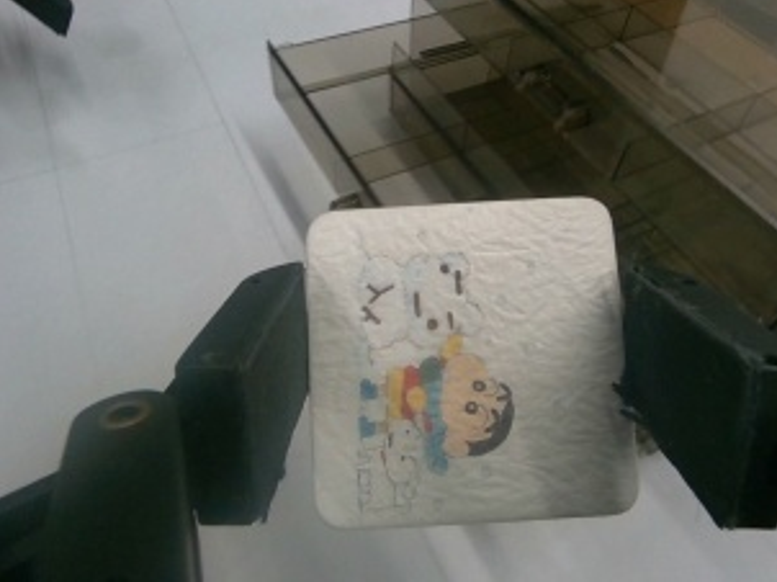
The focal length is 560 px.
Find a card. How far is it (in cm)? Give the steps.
Location: (464, 294)
Endpoints: (461, 204), (478, 520)
Span in the image = √((478 − 461)² + (520 − 204)²) = 316 px
Actual span ≈ 4.9 cm
Distance from the camera = focal length × actual span / span in the image = 560 × 4.9 / 316 = 8.7 cm
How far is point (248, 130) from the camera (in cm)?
31.8
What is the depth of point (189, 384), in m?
0.066
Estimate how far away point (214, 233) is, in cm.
27.3
